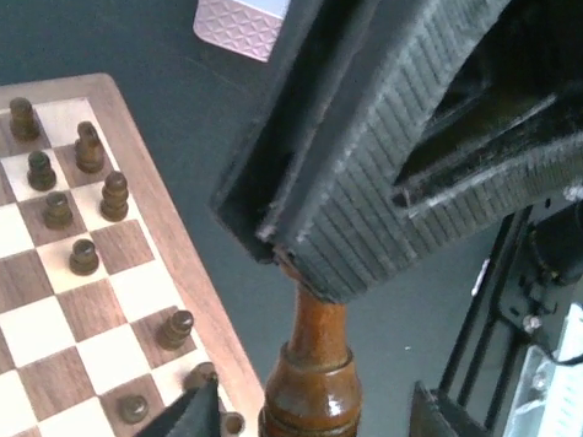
Q1. How far from the camera would you say the point at (33, 411) is?
A1. approx. 24.2 cm

Q2. Determine the additional camera distance of the point at (502, 394) over the point at (259, 133).
A2. approx. 30.8 cm

Q3. Please report the distance between the lens and the point at (236, 197).
A3. approx. 7.0 cm

Q4. What's the camera's distance to the point at (298, 426)?
A4. approx. 7.5 cm

